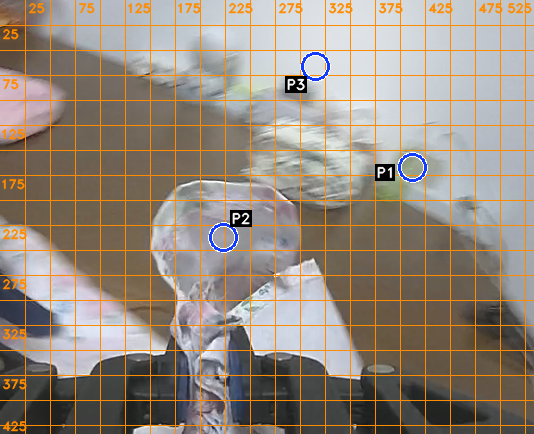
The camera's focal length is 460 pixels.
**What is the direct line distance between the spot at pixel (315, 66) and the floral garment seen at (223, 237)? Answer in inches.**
~25.7 inches

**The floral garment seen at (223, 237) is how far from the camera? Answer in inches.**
The depth is 6.2 inches.

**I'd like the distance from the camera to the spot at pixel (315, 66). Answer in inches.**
Close to 29.5 inches.

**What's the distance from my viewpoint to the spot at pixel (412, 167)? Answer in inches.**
Roughly 26.8 inches.

